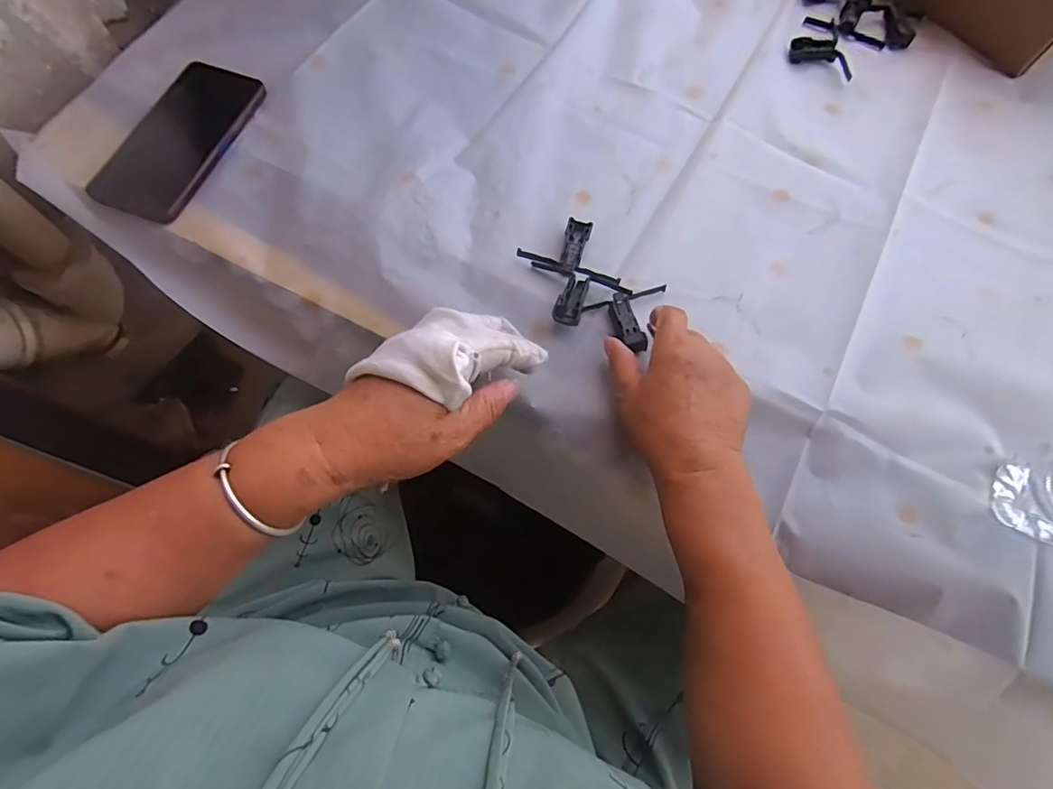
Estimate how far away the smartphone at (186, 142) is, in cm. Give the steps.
Edges: (236, 72), (125, 212)
Real span parallel to the image plane ≈ 15.6 cm
Span in pixels = sqrt((236 - 125)^2 + (212 - 72)^2) = 179 px
Focal length ≈ 520 px
Depth = focal length * real span / span in pixels = 520 * 15.6 / 179 = 45.3 cm
